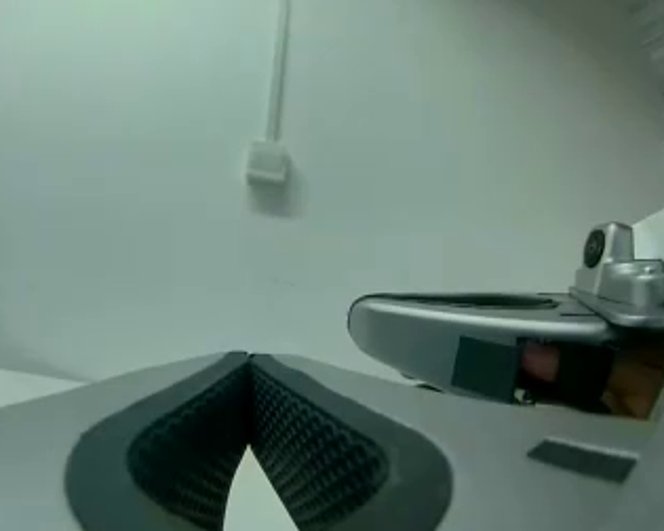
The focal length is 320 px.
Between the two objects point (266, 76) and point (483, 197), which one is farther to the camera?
point (483, 197)

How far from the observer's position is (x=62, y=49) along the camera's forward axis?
53.0 centimetres

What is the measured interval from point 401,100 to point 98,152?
796mm

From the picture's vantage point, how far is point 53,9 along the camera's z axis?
0.50 m

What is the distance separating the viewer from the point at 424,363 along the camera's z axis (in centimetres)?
12.9

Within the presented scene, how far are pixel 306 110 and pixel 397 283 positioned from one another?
0.47 m

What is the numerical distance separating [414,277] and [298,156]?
0.40 meters

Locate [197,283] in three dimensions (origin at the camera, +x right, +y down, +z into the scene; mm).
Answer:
(-297, 48, 675)

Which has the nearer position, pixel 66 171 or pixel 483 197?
pixel 66 171

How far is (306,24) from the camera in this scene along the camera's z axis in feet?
2.32

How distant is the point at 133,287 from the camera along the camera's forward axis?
63.9 centimetres

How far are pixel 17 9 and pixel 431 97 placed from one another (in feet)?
4.32

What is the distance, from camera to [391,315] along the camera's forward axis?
140mm

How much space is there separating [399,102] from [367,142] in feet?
0.50

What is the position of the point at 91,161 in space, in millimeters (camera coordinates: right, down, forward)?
(-570, -237, 590)

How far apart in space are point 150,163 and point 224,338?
1.466 feet

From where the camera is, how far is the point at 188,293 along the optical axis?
2.205 feet

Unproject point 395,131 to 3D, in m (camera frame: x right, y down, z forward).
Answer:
(0.172, -0.332, 0.778)

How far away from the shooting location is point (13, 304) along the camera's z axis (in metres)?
0.56

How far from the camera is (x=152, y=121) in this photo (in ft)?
2.04
